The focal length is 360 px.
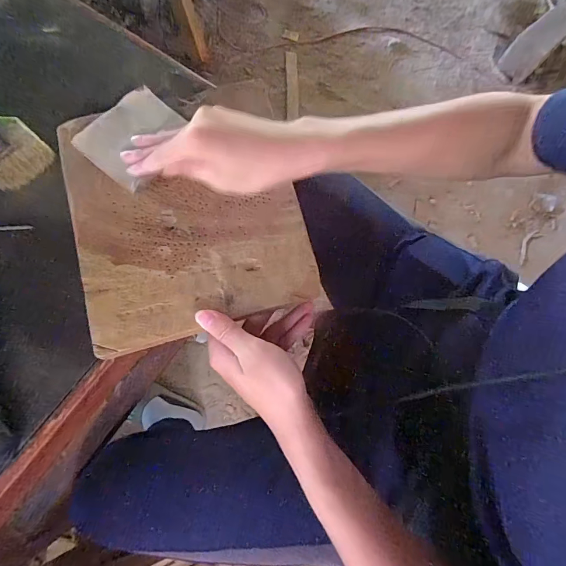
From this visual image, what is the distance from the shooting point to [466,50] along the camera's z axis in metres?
1.371

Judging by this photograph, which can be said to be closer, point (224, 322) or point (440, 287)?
point (224, 322)

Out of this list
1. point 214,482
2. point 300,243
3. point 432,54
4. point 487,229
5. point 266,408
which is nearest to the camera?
point 266,408

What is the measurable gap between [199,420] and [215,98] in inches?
40.31

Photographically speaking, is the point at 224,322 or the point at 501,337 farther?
the point at 501,337

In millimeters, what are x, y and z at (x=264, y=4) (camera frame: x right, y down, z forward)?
(-74, -1056, 1350)

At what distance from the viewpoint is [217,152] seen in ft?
1.032

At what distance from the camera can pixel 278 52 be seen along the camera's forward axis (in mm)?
1301

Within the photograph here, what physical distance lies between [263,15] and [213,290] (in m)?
1.426

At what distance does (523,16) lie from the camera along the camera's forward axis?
4.645 ft

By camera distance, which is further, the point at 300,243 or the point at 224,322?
the point at 300,243

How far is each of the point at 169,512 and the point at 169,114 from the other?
45.5 centimetres

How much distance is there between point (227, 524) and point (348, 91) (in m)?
1.350

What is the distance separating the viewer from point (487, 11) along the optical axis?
1419mm

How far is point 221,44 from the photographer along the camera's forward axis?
4.041ft

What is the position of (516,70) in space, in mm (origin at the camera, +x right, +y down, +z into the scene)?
(839, -768, 1339)

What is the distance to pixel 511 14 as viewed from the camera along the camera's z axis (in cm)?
141.5

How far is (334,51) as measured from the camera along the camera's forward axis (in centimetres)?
134.7

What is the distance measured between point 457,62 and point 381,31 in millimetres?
306

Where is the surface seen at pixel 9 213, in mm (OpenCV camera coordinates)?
(-278, -70, 350)

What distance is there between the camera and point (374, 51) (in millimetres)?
1348

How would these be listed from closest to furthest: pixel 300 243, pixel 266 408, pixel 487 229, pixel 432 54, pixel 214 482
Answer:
pixel 266 408, pixel 300 243, pixel 214 482, pixel 487 229, pixel 432 54

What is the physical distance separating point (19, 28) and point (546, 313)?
2.192 ft
